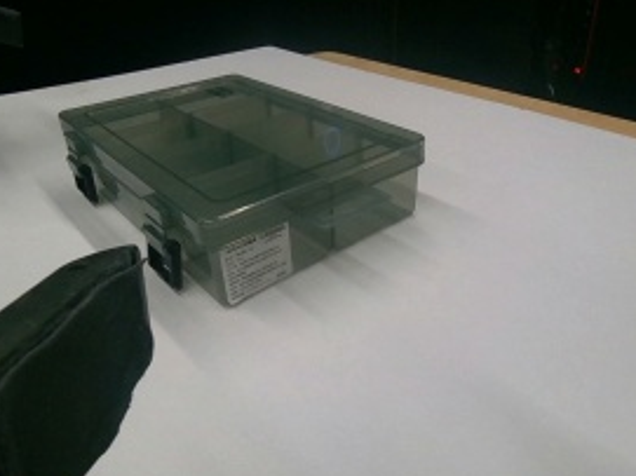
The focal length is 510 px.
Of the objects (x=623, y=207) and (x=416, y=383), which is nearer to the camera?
(x=416, y=383)

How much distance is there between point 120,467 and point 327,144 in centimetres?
19.4

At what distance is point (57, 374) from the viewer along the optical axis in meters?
0.066

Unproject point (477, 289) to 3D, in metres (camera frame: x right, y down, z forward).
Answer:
(0.074, 0.024, 0.234)

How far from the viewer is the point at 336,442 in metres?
0.170

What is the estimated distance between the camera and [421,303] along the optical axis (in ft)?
0.745

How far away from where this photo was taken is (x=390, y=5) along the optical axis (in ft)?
4.264

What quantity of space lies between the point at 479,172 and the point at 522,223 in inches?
2.74

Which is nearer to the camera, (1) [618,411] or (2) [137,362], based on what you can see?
(2) [137,362]

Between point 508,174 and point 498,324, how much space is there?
15.4cm

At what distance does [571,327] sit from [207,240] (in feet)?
0.507

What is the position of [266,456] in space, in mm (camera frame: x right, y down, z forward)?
(-16, 71, 167)

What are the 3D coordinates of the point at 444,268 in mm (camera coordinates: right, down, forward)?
(63, 15, 248)

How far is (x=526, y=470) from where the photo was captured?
0.512 feet

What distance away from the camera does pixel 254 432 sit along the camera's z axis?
0.175 meters

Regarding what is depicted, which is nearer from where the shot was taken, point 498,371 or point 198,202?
point 498,371

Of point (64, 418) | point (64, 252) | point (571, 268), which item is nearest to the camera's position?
point (64, 418)

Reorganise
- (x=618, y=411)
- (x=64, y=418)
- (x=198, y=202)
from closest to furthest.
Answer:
(x=64, y=418) < (x=618, y=411) < (x=198, y=202)

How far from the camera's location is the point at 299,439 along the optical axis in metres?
0.172

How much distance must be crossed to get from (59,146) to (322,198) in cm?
27.5

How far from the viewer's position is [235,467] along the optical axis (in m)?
0.164

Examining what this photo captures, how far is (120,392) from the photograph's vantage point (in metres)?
0.081

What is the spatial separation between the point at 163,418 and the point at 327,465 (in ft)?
0.200
